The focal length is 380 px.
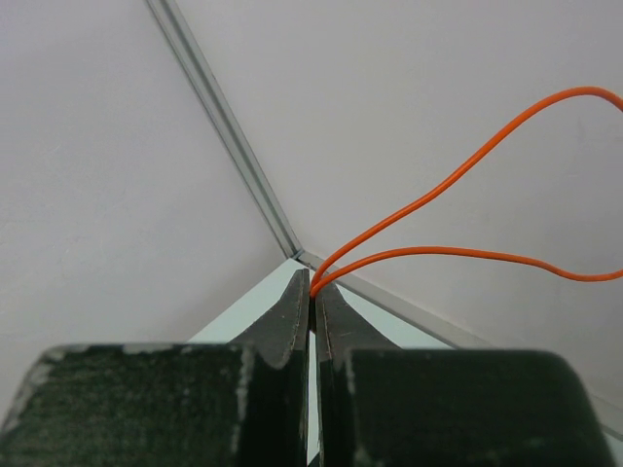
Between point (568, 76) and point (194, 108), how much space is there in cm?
49.6

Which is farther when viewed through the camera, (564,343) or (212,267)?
(212,267)

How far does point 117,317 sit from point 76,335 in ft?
0.191

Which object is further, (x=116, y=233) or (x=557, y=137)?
(x=116, y=233)

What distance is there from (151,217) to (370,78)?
0.407 metres

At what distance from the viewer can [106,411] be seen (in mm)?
31

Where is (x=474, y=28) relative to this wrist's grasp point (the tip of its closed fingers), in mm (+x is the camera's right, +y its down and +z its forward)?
(99, -145, 83)

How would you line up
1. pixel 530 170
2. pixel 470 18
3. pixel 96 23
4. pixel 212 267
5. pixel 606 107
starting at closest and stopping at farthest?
pixel 606 107 → pixel 470 18 → pixel 530 170 → pixel 96 23 → pixel 212 267

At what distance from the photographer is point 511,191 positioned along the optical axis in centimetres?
28.5

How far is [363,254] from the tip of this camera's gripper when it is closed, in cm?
40.5

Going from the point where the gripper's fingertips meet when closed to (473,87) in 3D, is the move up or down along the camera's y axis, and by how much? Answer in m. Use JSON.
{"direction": "up", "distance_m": 0.118}

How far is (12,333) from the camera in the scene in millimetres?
512

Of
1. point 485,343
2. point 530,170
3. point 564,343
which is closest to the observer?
point 530,170

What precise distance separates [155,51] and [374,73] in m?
0.360

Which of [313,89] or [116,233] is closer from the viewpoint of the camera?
[313,89]

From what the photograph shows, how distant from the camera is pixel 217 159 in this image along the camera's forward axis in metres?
0.615

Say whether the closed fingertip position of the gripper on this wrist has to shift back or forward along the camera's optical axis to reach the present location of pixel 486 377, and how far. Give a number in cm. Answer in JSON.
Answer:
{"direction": "back", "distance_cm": 11.7}

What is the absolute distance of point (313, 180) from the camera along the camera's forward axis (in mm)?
517

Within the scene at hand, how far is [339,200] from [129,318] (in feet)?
1.260

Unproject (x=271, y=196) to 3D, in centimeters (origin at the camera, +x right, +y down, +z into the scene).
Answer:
(-7.8, -7.0, 66.8)

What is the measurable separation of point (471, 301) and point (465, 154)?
187mm

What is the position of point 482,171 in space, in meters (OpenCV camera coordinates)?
(0.129, -0.050, 0.294)

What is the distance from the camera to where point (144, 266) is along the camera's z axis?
1.945ft

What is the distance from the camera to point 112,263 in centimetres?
56.4

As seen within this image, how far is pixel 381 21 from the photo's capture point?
280 millimetres

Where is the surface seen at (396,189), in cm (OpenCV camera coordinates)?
(8.3, -4.8, 39.1)

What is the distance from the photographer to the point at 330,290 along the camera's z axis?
118 mm
